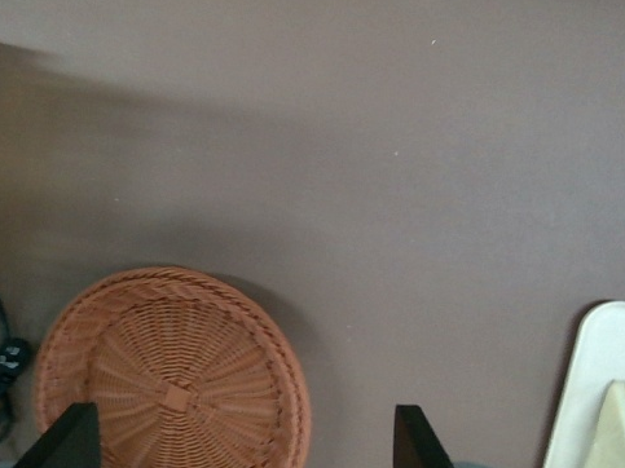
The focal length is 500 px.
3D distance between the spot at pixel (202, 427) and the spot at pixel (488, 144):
41.6 cm
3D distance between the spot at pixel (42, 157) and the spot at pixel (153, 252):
16.6 cm
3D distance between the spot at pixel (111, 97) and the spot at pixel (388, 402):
43.8 cm
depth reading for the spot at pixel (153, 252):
53.7 cm
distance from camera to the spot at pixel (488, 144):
50.0 cm
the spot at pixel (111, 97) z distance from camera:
53.2 cm
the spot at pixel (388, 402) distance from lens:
52.3 cm
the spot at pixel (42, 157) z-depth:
54.3 cm
